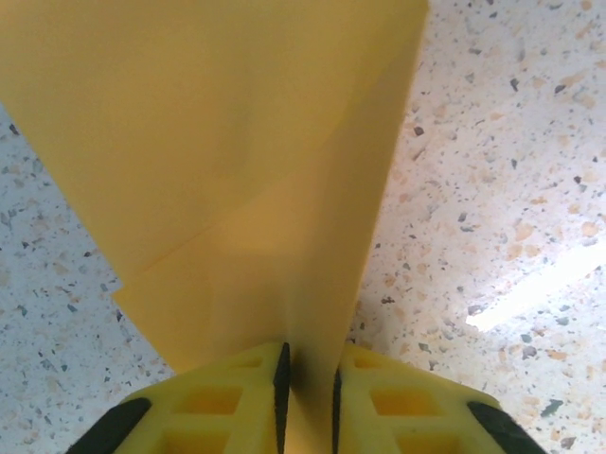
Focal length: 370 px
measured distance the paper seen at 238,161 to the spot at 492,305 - 3 inches
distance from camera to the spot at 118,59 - 4 inches
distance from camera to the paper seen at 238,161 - 4 inches
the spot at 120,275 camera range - 4 inches
